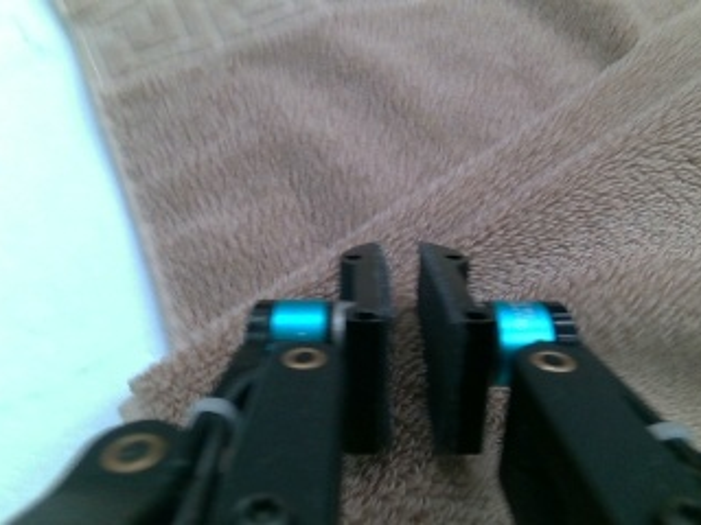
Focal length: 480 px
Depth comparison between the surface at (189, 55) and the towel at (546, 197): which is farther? the surface at (189, 55)
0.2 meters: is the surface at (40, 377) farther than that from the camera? nope
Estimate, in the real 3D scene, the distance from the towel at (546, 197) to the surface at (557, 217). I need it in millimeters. 7 millimeters
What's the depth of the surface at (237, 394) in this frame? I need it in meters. 0.069 meters
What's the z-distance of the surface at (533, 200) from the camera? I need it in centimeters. 13.3 centimeters
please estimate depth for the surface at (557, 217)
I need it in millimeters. 129 millimeters
